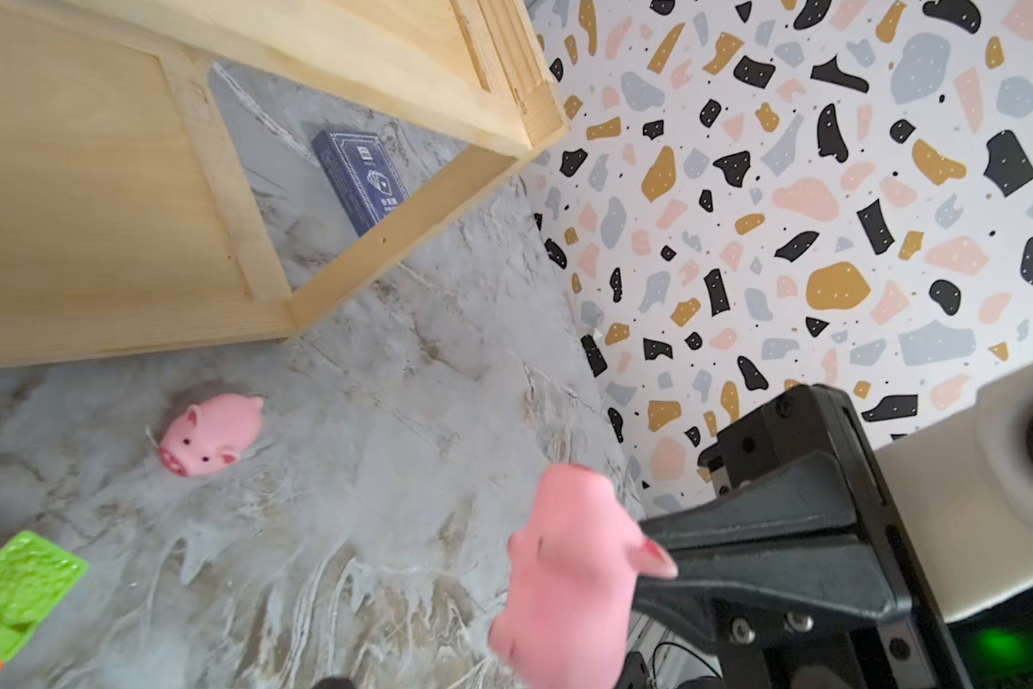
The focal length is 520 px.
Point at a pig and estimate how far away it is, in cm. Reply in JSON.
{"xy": [580, 549], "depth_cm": 10.2}
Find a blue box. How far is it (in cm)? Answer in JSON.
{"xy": [349, 154], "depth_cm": 40.9}
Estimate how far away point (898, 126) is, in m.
0.543
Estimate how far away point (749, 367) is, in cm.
65.9
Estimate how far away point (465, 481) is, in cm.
43.1
